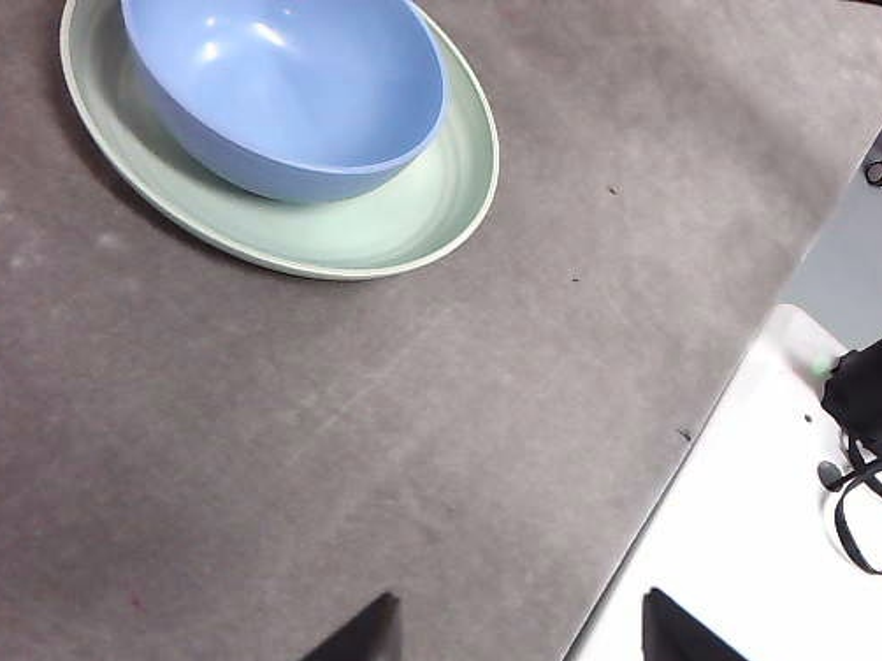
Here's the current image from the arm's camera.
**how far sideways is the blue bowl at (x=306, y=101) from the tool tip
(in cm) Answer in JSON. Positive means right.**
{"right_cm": -10.9}

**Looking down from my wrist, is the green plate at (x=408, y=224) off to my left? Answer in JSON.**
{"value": true}

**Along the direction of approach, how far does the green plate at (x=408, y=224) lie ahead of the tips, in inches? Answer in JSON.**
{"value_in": 12.1}

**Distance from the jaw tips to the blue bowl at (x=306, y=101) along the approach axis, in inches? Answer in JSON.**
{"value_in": 12.7}

